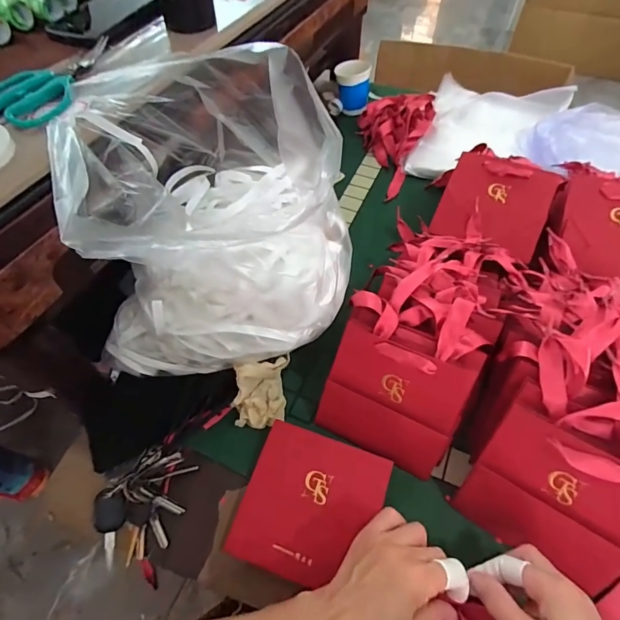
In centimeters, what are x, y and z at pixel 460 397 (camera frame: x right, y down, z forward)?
(15.3, 8.9, 40.6)

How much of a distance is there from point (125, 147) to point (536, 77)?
1.24 metres

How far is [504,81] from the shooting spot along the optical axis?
1186mm

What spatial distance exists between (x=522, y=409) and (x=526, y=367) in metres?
0.04

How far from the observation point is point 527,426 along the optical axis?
378 millimetres

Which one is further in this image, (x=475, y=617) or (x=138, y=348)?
(x=138, y=348)

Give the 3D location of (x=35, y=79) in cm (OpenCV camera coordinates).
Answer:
(-27.5, -23.1, 40.0)

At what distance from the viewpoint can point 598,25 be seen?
172.6cm

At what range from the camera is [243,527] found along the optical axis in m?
0.41

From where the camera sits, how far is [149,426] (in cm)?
49.1

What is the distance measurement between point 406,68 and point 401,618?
4.448 ft

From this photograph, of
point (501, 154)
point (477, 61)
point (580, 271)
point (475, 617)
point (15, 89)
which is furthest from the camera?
point (477, 61)

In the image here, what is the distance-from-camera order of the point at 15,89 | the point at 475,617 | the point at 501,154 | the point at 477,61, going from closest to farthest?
the point at 475,617 < the point at 15,89 < the point at 501,154 < the point at 477,61

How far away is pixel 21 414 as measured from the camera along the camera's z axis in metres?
1.02

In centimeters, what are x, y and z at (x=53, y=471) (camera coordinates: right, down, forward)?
(-56.7, 35.7, 88.5)

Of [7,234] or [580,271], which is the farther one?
[580,271]

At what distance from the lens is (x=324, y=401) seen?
0.46 metres

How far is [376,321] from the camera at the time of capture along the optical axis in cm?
42.6

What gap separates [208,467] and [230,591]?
0.12 m

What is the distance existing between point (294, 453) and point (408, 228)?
382 millimetres

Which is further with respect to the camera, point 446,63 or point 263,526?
point 446,63

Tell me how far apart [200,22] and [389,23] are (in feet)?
7.13

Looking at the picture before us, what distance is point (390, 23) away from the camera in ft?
7.21
